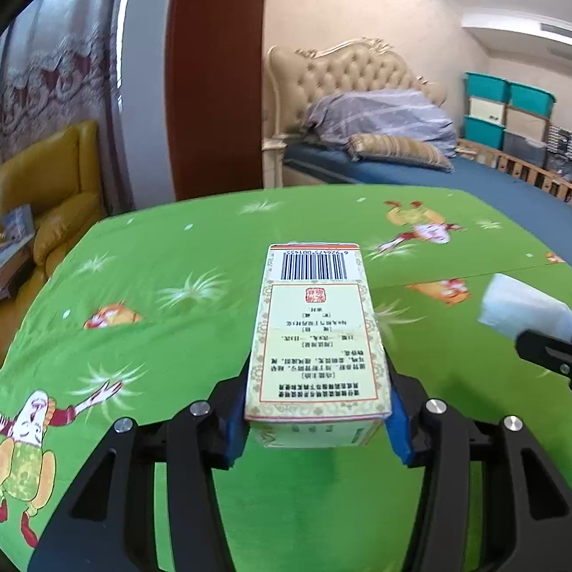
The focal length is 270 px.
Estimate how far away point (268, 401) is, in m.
0.085
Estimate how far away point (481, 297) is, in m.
0.238
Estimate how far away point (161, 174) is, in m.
1.179
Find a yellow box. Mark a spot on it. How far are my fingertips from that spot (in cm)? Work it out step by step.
Where the fingertips would meet: at (318, 360), depth: about 13.1 cm
Yellow box: at (320, 352), depth: about 10.0 cm
Forward = object depth - fingertip depth = 10.0 - 13.1 = -3.1 cm
Right of the fingertips: about 0.1 cm
Down from the fingertips: about -1.1 cm
Total distance = sqrt(forward^2 + right^2 + down^2) = sqrt((-3.1)^2 + 0.1^2 + (-1.1)^2) = 3.3 cm
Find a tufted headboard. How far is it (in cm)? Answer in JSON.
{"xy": [342, 84], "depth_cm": 166.2}
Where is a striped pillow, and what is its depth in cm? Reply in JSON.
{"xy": [401, 148], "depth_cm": 122.0}
